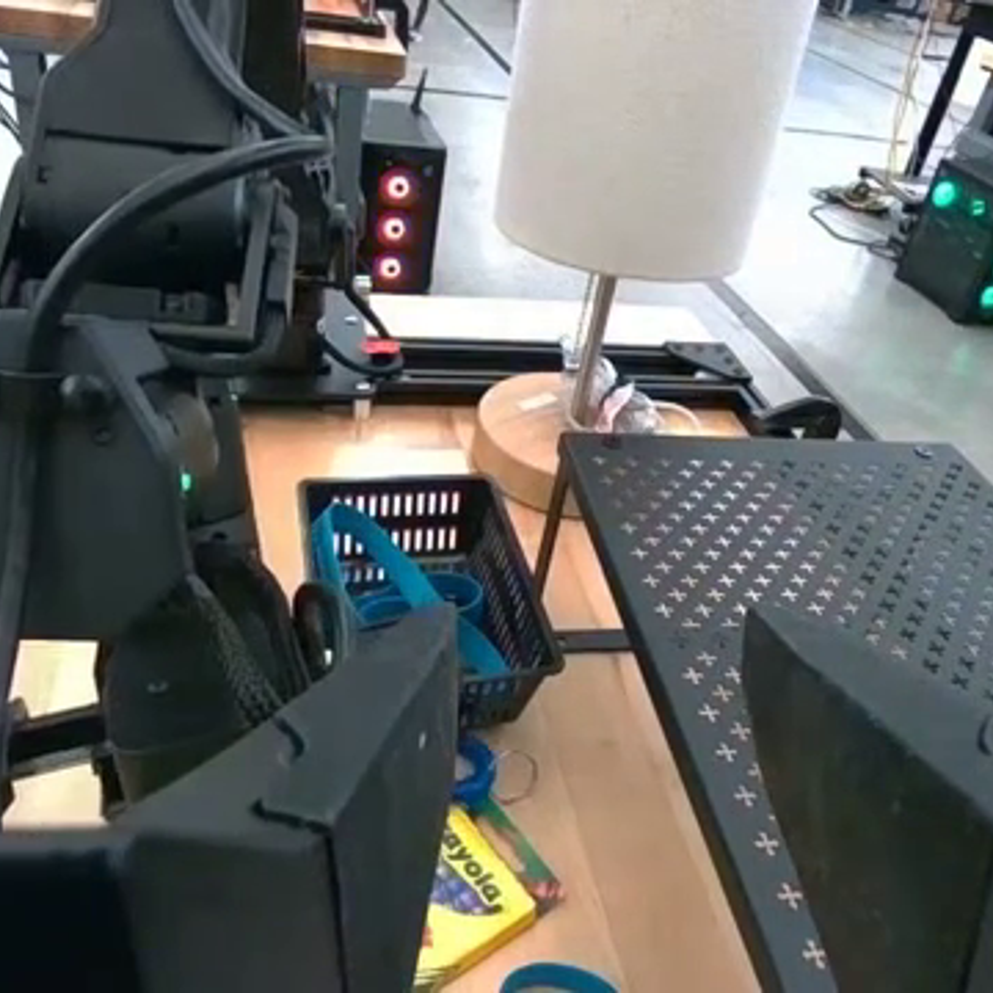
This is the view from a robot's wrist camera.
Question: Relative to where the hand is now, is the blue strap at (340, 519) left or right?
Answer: Left

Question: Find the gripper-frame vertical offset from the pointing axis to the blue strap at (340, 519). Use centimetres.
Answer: 12.6 cm down

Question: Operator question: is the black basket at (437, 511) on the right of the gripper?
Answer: Nope

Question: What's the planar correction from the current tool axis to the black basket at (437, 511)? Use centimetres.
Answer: 6.5 cm left, 14.1 cm down

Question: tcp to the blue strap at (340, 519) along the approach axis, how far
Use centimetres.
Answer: 34.5 cm

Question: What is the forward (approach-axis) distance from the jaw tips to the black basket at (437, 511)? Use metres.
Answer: 0.394 m

